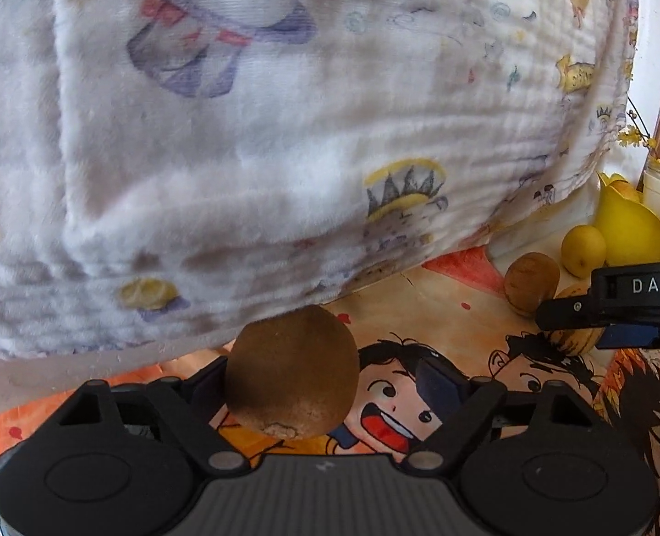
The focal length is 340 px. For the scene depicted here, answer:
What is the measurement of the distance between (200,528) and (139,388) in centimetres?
5.7

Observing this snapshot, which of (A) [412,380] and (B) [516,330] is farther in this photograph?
(B) [516,330]

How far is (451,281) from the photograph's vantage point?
0.24 metres

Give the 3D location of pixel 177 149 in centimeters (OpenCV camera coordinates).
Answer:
(-3.1, -2.4, 6.1)

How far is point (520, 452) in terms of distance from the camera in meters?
0.06

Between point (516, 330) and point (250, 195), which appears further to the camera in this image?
point (516, 330)

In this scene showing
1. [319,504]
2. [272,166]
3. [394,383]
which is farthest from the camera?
[394,383]

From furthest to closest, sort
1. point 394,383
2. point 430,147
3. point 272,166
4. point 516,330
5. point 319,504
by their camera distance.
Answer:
point 516,330 > point 394,383 > point 430,147 > point 272,166 > point 319,504

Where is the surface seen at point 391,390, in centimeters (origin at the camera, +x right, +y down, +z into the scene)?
(3.2, 6.3, 16.6)

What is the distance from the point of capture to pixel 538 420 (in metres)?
0.07

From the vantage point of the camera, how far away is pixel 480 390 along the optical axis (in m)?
0.09

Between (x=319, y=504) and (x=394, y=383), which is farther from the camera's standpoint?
(x=394, y=383)

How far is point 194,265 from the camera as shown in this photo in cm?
7.8

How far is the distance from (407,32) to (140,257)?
8.4 centimetres

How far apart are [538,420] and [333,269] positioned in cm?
7.6

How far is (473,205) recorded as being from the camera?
0.14 m

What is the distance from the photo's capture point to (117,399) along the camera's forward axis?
0.261 feet

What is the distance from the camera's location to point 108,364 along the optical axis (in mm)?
133

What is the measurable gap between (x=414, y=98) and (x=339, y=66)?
25 mm

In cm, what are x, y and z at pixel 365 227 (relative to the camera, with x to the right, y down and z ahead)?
(1.0, -1.2, 10.0)

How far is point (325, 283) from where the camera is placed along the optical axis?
0.12 meters

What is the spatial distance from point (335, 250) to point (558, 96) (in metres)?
0.13

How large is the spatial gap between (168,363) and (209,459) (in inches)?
4.18
